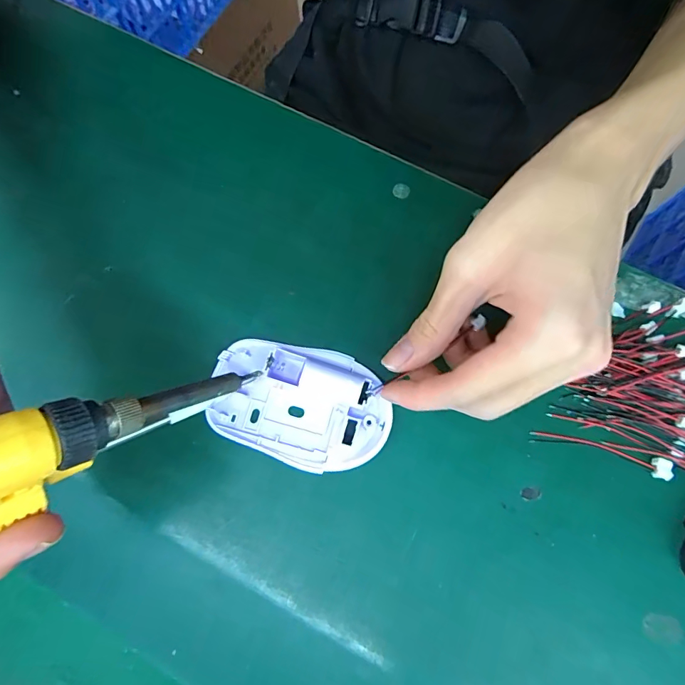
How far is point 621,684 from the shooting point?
194mm

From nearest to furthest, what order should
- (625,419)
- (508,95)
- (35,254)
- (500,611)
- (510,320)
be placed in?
(510,320) → (500,611) → (625,419) → (35,254) → (508,95)

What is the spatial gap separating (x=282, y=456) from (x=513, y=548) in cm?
12.6

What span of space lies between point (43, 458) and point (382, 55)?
351 millimetres

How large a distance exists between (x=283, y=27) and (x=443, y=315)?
3.384 feet

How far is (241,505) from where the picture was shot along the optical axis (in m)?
0.217

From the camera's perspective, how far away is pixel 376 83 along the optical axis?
0.337 meters

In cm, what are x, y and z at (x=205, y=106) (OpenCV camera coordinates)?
(-9.0, -15.5, 27.6)

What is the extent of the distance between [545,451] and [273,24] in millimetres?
1054

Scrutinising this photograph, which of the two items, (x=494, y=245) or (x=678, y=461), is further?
(x=678, y=461)

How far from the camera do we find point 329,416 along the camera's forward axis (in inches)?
8.90

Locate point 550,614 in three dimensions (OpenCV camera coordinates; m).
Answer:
(0.101, 0.131, 0.203)

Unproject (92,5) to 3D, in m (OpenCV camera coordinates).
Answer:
(-0.303, -0.408, 0.510)

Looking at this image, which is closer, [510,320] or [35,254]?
[510,320]

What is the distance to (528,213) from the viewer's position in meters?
0.170

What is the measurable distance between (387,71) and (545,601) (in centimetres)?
36.5

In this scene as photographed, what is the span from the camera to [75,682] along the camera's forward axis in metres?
0.203

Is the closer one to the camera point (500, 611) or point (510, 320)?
point (510, 320)

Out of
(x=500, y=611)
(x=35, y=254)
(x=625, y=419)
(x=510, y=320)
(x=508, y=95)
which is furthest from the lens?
(x=508, y=95)

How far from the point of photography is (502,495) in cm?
21.8

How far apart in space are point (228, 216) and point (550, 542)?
0.261m

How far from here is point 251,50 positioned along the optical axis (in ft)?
2.964

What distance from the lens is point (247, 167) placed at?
27.5 centimetres
